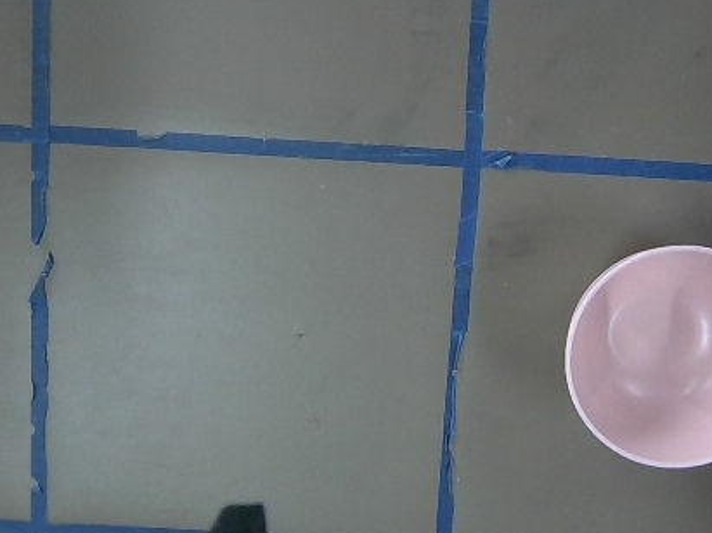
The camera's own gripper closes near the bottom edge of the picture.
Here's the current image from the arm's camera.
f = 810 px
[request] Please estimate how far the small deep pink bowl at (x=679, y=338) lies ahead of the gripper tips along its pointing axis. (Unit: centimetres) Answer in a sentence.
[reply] The along-axis distance from the fingertips to the small deep pink bowl at (x=679, y=338) works out to 30.8 cm.
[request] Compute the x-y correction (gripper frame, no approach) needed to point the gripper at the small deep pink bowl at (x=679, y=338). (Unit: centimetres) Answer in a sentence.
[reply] Move the gripper 12.1 cm to the right and 3.8 cm down.
